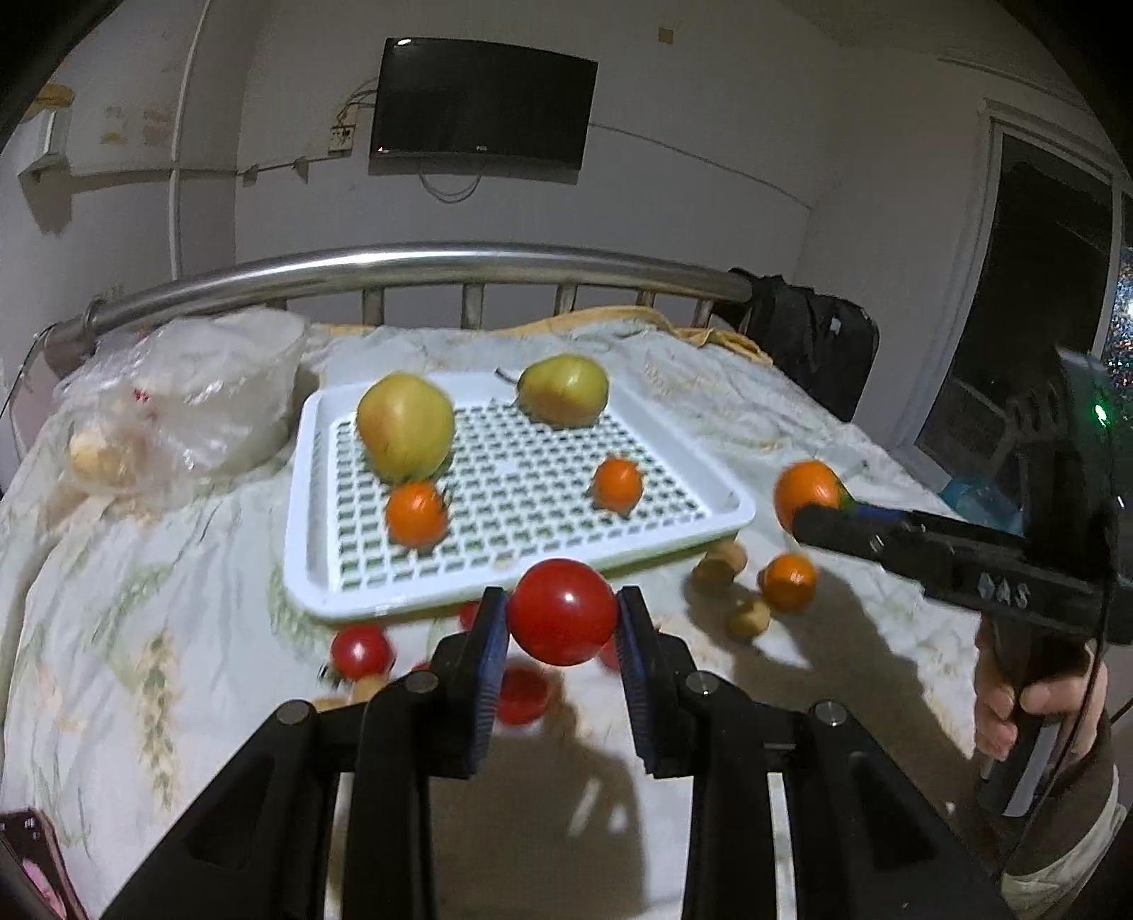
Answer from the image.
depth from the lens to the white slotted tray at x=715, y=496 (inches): 13.1
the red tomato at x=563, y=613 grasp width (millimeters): 28
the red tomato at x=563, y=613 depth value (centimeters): 10.4
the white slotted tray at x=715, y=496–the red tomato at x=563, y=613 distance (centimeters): 26.2
